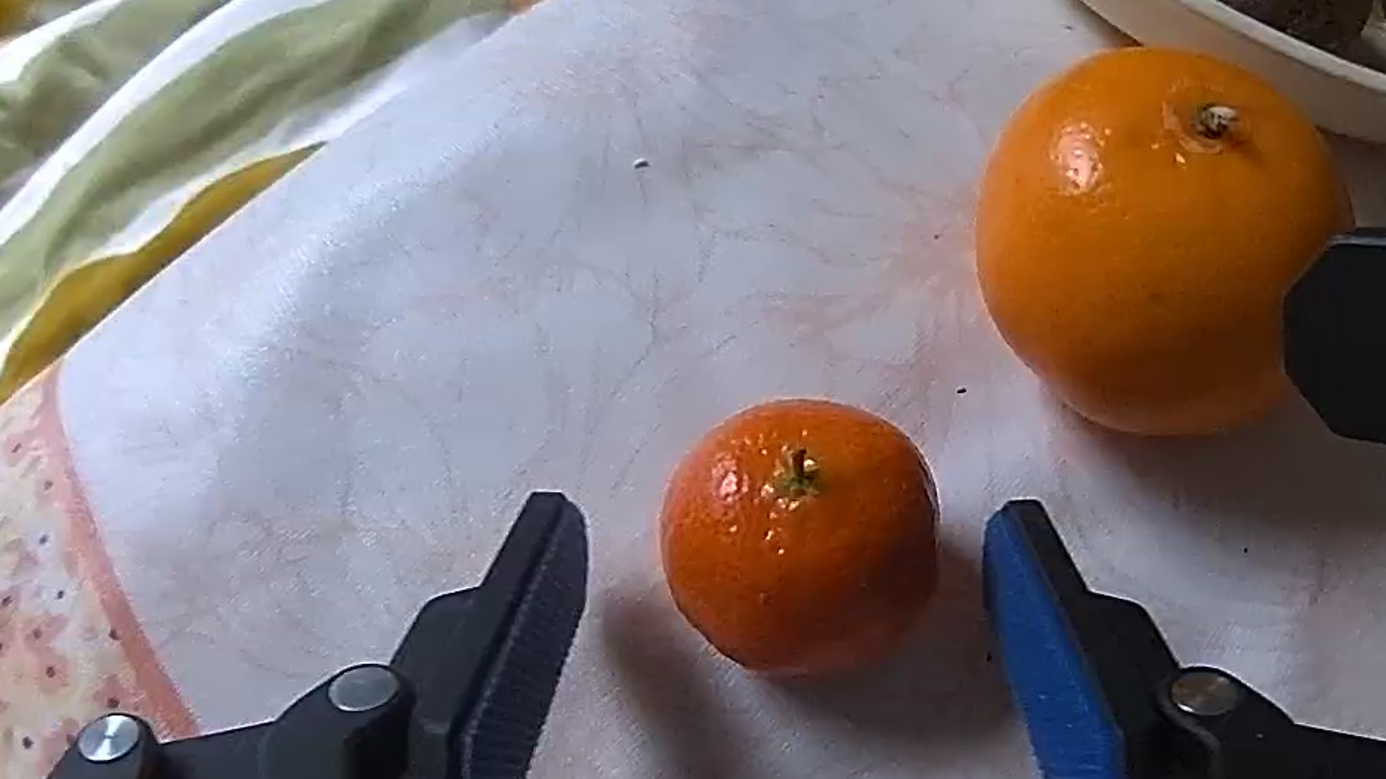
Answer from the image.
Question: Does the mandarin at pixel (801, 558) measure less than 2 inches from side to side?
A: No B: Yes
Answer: B

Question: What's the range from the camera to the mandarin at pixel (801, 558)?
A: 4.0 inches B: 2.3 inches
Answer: A

